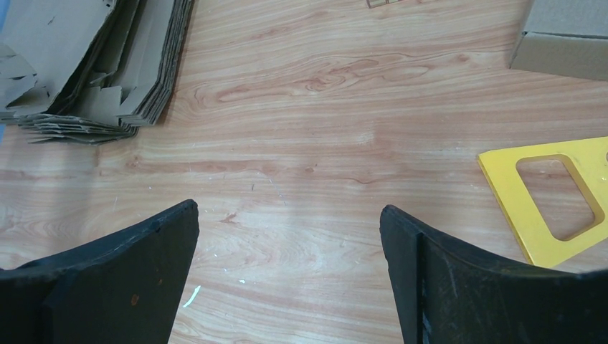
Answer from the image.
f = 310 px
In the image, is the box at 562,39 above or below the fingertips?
The box at 562,39 appears above the fingertips in the image.
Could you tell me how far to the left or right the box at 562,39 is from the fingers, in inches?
Roughly 7.5 inches to the right for the box at 562,39.
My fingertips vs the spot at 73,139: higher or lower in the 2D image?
The fingertips are lower in the 2D image.
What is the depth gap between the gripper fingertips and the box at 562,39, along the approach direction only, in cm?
The box at 562,39: 12.9 centimeters.
